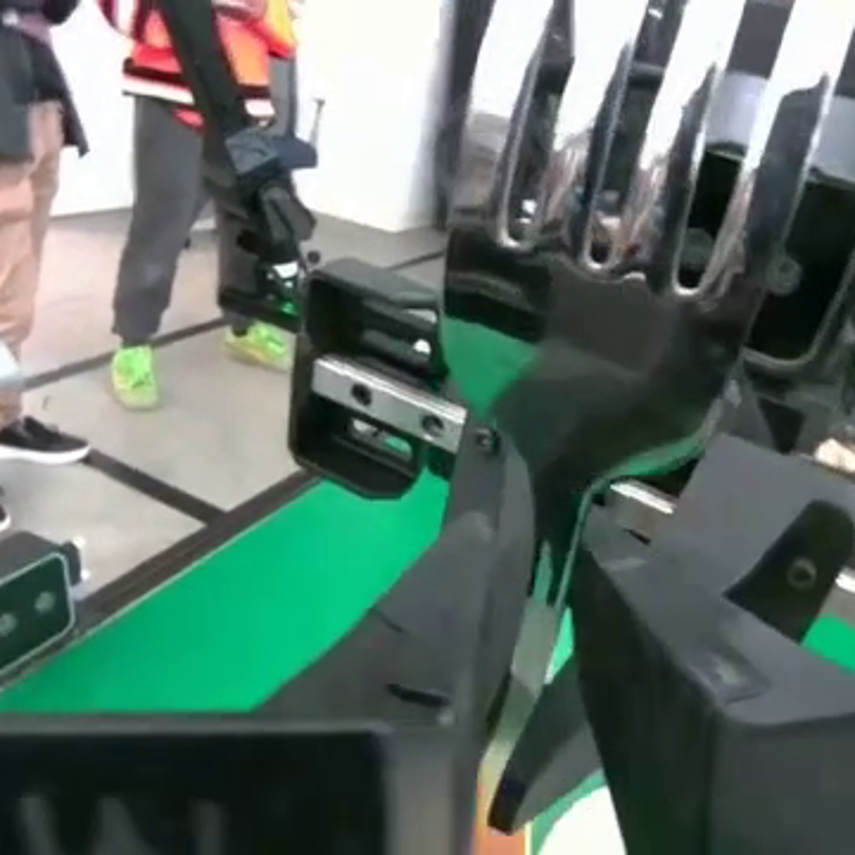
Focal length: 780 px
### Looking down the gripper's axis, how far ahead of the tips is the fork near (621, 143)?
1.1 centimeters

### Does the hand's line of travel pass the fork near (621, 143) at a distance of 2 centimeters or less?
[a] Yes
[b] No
b

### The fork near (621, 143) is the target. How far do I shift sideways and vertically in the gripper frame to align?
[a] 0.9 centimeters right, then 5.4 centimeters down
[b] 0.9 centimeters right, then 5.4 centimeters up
b

